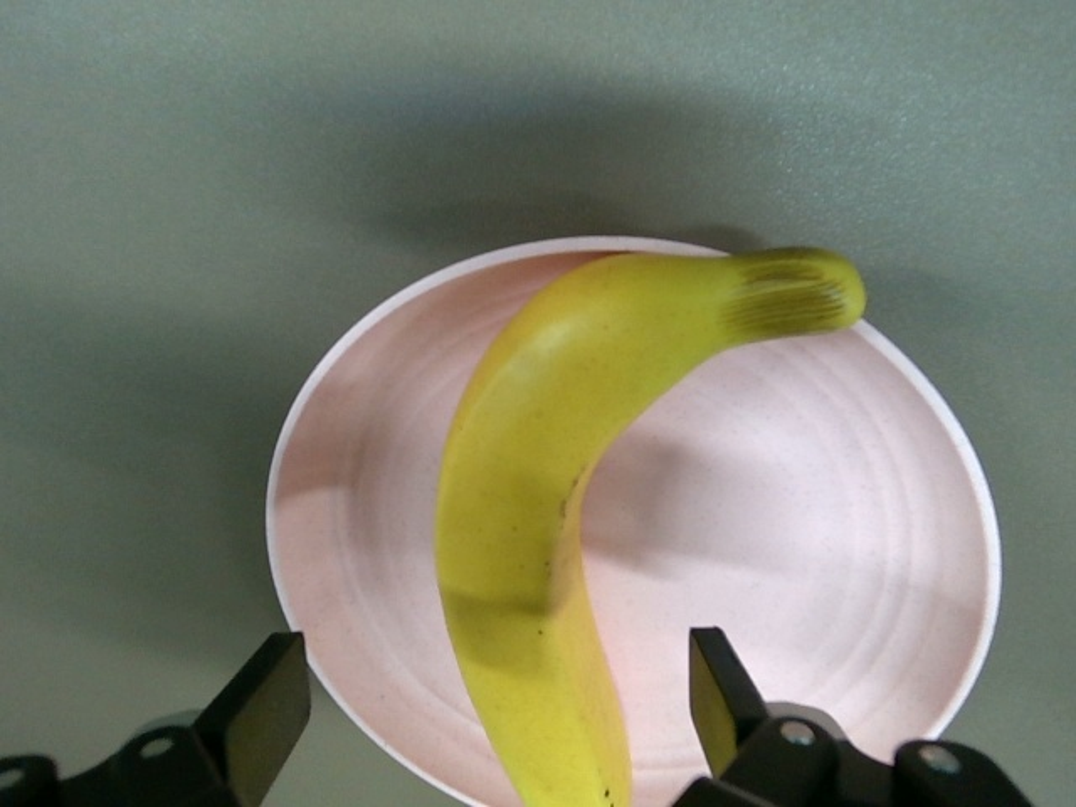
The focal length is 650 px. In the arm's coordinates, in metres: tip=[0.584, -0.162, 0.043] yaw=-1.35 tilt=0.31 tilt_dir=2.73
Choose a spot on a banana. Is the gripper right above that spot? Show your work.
Banana: at (555, 555)
Going straight down, the gripper lands at: (499, 640)
Offset right in the image: about 0.013 m
Offset up in the image: about 0.023 m
Image right, in the arm's axes = (cos(yaw), sin(yaw)) = (cos(-1.35), sin(-1.35)) = (0.219, -0.976)
Image up, in the arm's axes = (-sin(yaw), cos(yaw)) = (0.976, 0.219)
Move = offset right * image right + offset up * image up = 0.013 * (0.219, -0.976) + 0.023 * (0.976, 0.219) = (0.025, -0.008) m
Goal = tip + move = (0.584, -0.162) + (0.025, -0.008) = (0.609, -0.170) m
Distance to move = sqrt(0.025^2 + (-0.008)^2) = 0.026 m
Lined up (within 0.02 m)? 0.026 >= 0.02, so no
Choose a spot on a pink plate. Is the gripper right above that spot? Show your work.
Pink plate: at (841, 522)
Going straight down, the gripper lands at: (499, 640)
Offset right in the image: about 0.088 m
Offset up in the image: about 0.021 m
Image right, in the arm's axes = (cos(yaw), sin(yaw)) = (cos(-1.35), sin(-1.35)) = (0.219, -0.976)
Image up, in the arm's axes = (-sin(yaw), cos(yaw)) = (0.976, 0.219)
Move = offset right * image right + offset up * image up = 0.088 * (0.219, -0.976) + 0.021 * (0.976, 0.219) = (0.040, -0.081) m
Goal = tip + move = (0.584, -0.162) + (0.040, -0.081) = (0.624, -0.243) m
Distance to move = sqrt(0.040^2 + (-0.081)^2) = 0.090 m
Lined up (within 0.02 m)? 0.090 >= 0.02, so no
